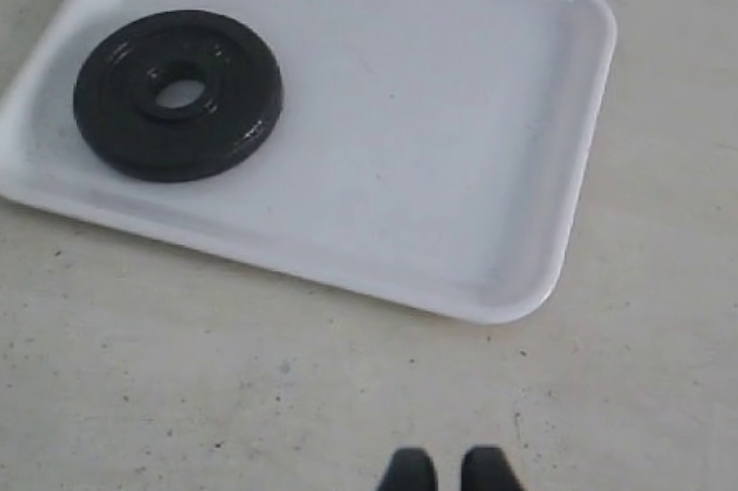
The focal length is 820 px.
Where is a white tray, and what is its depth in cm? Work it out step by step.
Position in the image: (415, 178)
Edges: (43, 37), (584, 166)
Apparent span = √((584 - 43)² + (166 - 37)²) = 556 px
Real span ≈ 26.2 cm
Distance from the camera = focal length × real span / apparent span = 820 × 26.2 / 556 = 38.6 cm
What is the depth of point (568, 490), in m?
0.312
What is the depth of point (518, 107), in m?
0.389
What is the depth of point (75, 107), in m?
0.363
